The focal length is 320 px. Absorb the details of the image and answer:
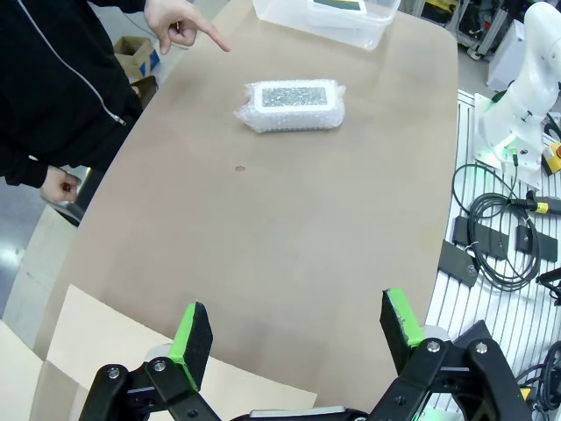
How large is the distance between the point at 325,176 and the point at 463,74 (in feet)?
6.31

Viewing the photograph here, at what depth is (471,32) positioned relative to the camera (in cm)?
167.1

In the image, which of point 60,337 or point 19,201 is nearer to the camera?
point 60,337

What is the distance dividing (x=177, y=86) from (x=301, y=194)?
347mm

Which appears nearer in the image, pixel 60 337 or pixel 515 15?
pixel 60 337

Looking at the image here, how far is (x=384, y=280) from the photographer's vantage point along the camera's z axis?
0.46 metres

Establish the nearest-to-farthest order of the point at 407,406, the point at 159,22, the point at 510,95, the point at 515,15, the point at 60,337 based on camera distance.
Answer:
1. the point at 407,406
2. the point at 60,337
3. the point at 159,22
4. the point at 510,95
5. the point at 515,15

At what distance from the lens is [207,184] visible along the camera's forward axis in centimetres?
51.5

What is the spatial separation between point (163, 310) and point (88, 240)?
190 millimetres

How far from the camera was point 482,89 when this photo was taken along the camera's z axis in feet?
5.61

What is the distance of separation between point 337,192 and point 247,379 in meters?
0.32

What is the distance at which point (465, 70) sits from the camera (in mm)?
1767

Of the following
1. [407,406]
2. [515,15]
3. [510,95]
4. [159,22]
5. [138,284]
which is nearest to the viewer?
[407,406]

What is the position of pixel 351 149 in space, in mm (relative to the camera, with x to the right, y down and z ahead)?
(124, -111, 531)

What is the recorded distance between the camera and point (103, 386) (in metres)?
0.08

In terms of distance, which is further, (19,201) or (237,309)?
(19,201)

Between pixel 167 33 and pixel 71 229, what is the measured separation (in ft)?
4.69

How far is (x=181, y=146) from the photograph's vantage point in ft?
1.78

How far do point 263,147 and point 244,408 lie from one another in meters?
0.40

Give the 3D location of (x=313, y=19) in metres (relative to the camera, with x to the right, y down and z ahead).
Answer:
(0.073, -0.412, 0.586)

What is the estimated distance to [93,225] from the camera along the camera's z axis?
1.624ft

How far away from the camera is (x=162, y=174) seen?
0.52 meters

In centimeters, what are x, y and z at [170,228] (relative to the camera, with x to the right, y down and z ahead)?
(-17.5, 2.4, 49.1)
